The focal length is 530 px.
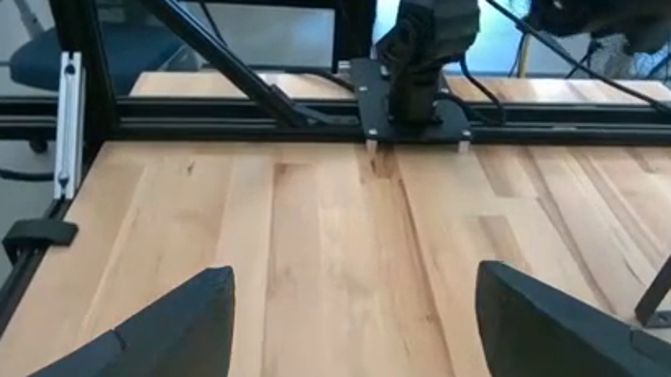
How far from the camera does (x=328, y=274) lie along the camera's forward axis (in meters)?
0.45

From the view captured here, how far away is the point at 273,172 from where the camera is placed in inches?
22.13

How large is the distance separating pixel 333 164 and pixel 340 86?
0.18 metres

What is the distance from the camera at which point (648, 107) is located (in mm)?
695

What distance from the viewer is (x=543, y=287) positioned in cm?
9.3

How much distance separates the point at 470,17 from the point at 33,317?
0.48m

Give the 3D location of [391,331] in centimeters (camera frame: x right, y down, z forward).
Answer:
(4.2, 11.0, 40.7)

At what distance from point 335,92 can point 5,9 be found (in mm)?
3304

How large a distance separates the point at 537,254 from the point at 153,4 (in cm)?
43.3

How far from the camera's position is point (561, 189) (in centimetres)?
56.8

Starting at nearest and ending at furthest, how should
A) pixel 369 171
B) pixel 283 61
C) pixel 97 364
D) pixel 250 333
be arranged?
pixel 97 364
pixel 250 333
pixel 369 171
pixel 283 61

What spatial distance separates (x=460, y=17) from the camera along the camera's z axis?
0.54 metres

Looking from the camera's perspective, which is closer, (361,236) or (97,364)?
(97,364)

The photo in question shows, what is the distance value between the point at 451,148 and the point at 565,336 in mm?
555

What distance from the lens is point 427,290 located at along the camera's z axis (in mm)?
444

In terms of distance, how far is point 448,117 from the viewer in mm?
631

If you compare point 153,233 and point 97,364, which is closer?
point 97,364

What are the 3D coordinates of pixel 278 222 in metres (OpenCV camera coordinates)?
(-0.054, 0.032, 0.500)

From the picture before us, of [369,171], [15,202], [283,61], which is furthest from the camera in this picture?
[283,61]

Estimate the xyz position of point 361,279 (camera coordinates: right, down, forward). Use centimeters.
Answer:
(2.2, 7.7, 44.9)

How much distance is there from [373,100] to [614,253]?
0.31 m

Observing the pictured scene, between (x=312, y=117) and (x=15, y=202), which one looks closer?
(x=312, y=117)

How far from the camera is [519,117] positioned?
67.1 cm
